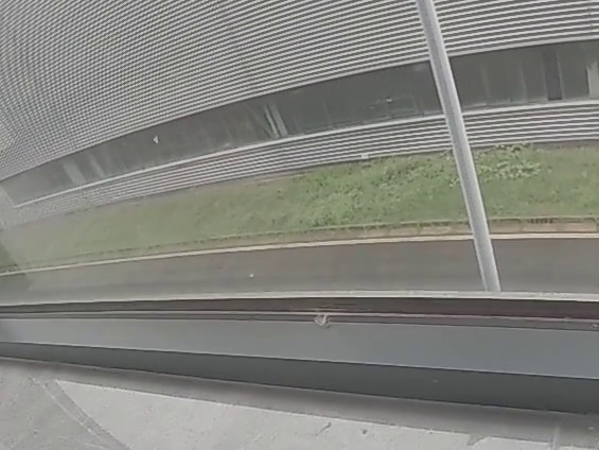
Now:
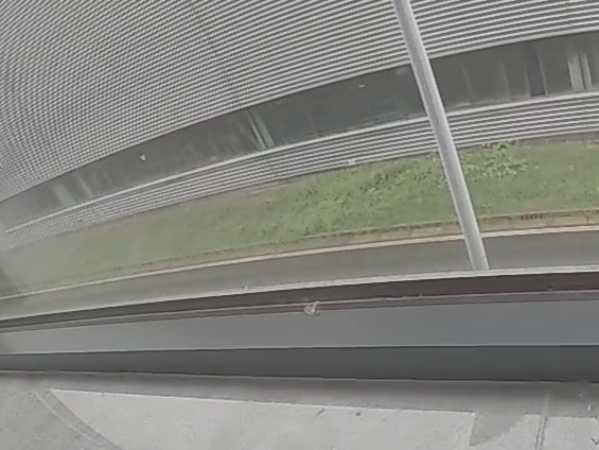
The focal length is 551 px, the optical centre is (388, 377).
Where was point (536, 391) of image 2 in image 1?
[547, 420]
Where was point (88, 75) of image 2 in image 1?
[105, 69]
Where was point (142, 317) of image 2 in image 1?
[148, 315]
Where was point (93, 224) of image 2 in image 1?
[103, 218]
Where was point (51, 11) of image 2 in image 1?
[69, 0]
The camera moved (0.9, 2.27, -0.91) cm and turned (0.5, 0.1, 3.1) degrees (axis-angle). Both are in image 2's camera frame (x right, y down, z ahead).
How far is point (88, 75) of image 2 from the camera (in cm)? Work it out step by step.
In image 1: (105, 69)
Lens distortion: too large to triangulate
Depth by eye ≈ 47.9 cm
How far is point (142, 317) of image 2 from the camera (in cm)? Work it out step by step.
In image 1: (148, 315)
Lens distortion: too large to triangulate
Depth by eye ≈ 74.2 cm
